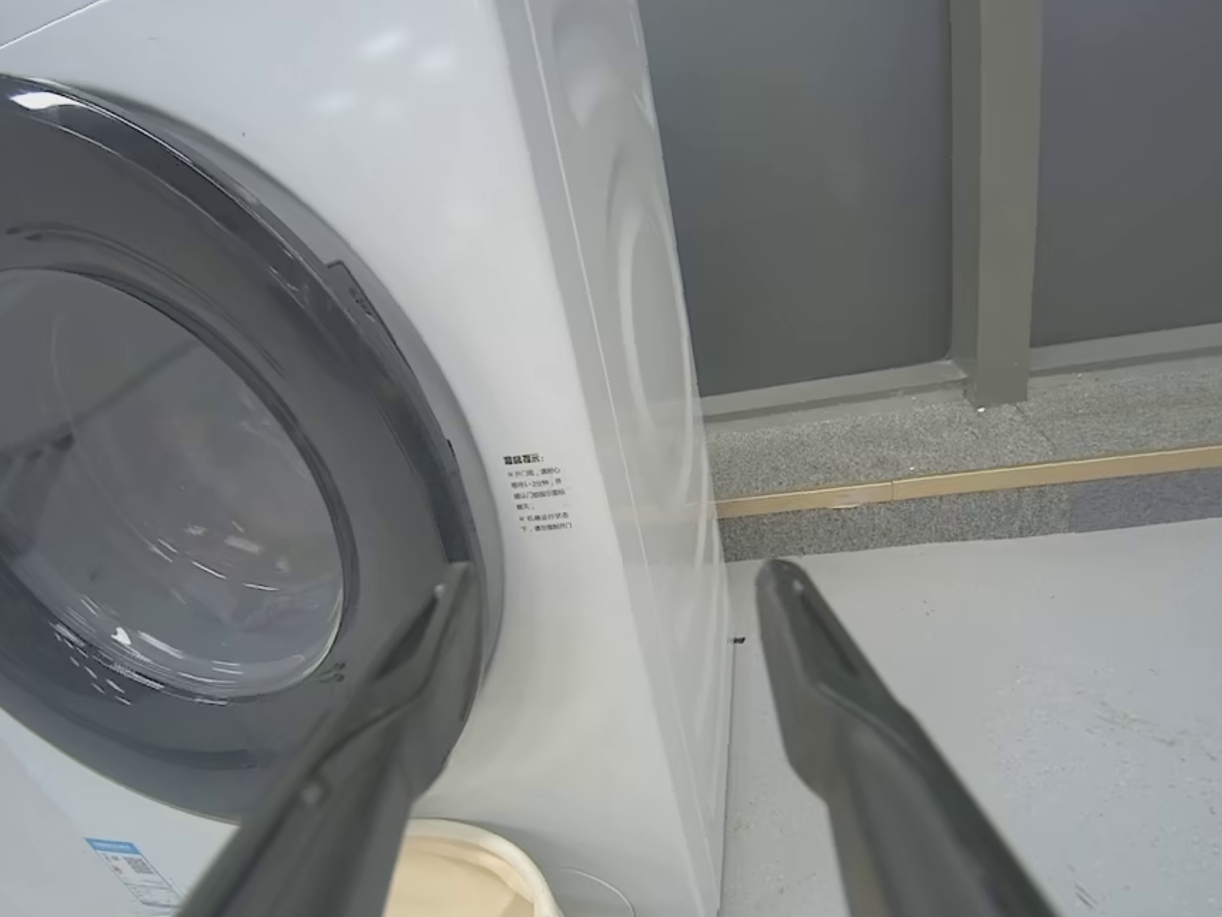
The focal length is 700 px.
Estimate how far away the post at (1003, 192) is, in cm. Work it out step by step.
Actual span ≈ 13.1 cm
Edges: (951, 192), (1037, 192)
Span in the image = 1037 - 951 = 86 px
Distance from the camera = focal length · actual span / span in the image = 700 · 13.1 / 86 = 106.6 cm
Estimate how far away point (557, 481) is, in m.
0.394
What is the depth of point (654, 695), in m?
0.465
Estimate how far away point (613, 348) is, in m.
0.434
